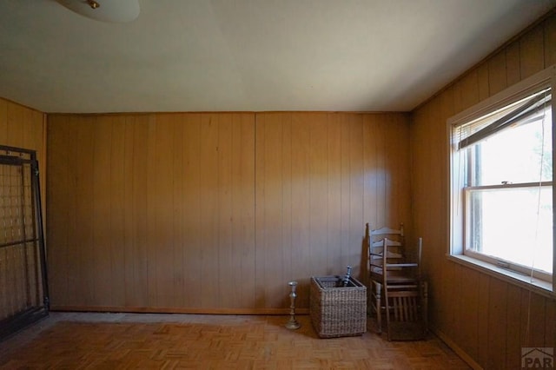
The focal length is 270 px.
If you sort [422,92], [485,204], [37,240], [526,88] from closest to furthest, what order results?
[526,88]
[485,204]
[422,92]
[37,240]

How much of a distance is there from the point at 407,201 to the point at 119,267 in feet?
10.8

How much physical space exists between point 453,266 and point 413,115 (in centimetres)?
162

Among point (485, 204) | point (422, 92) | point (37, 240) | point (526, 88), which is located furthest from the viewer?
point (37, 240)

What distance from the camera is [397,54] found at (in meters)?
1.81

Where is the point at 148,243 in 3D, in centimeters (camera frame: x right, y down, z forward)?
(-145, 66, 303)

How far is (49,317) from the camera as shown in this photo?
2914 mm

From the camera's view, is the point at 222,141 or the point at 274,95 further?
the point at 222,141

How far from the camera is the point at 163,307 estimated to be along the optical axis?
300cm

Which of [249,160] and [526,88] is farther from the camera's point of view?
[249,160]

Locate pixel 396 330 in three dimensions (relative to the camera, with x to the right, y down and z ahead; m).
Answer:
(1.10, 1.35, 2.51)

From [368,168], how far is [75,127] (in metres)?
3.38

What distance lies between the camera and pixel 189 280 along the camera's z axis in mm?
3002

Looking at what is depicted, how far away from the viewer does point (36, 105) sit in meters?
2.84

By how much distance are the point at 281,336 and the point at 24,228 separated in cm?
287

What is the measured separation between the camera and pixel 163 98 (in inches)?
105

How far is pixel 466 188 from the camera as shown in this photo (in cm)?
223

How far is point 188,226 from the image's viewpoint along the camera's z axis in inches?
119

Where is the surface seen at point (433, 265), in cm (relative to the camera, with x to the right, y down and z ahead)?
(148, 77, 257)

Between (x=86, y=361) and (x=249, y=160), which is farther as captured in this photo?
(x=249, y=160)

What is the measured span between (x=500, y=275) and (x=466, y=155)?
98cm

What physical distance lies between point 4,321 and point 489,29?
4437 millimetres

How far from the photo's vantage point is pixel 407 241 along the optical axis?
2.99 meters
